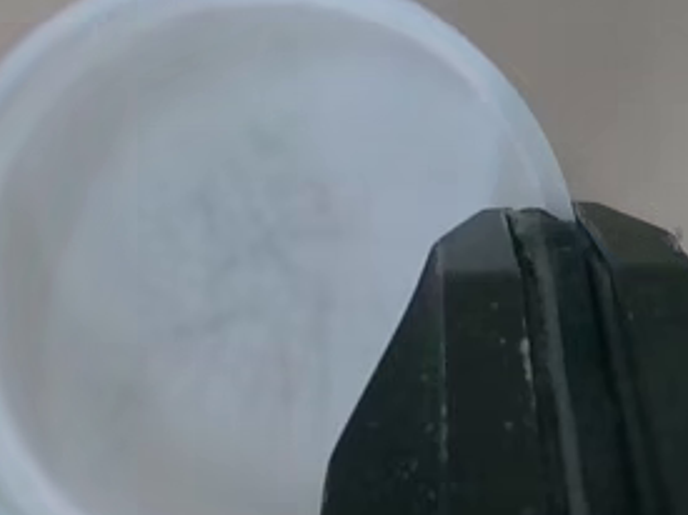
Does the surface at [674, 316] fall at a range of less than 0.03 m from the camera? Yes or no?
no
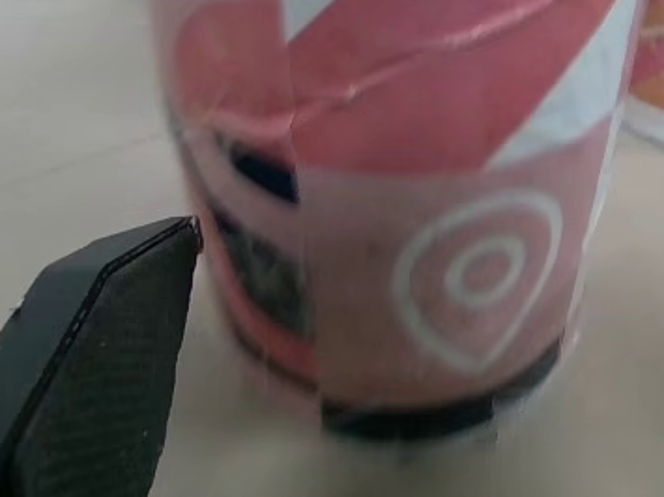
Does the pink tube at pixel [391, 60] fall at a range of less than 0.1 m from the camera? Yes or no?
yes
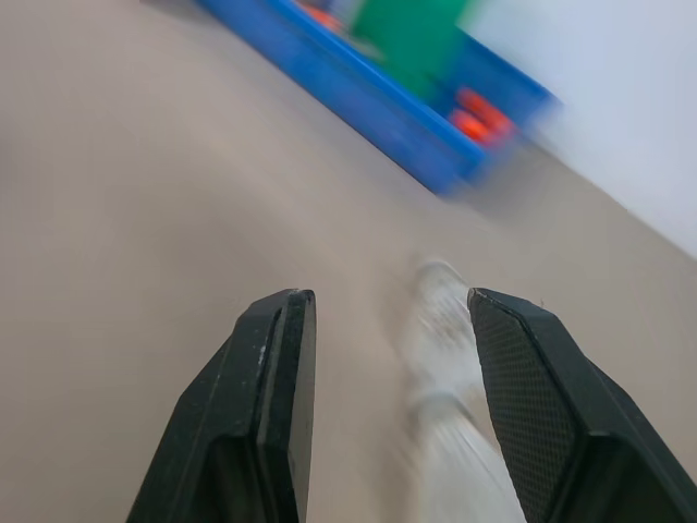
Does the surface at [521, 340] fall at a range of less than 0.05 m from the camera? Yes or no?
no
